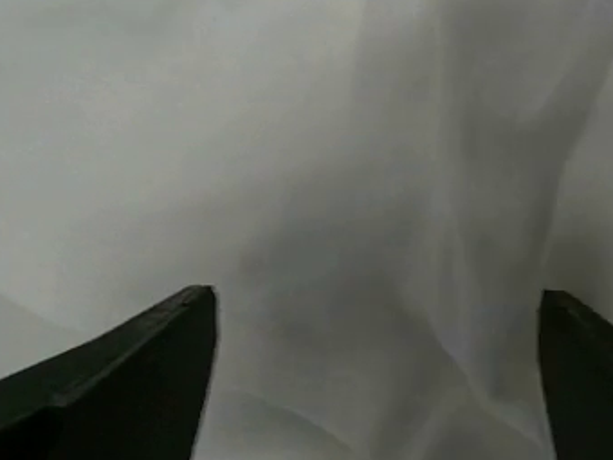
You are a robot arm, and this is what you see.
The point at (238, 282): less than 9.8 centimeters from camera?
no
Estimate how far the point at (112, 237) lies from the point at (238, 282) in the physical scene. Answer in a sentence.
From the point at (238, 282) to the point at (112, 237) it is 3.4 centimeters.
I need to know: is the point at (516, 38) over 9.1 centimeters from the camera?
yes
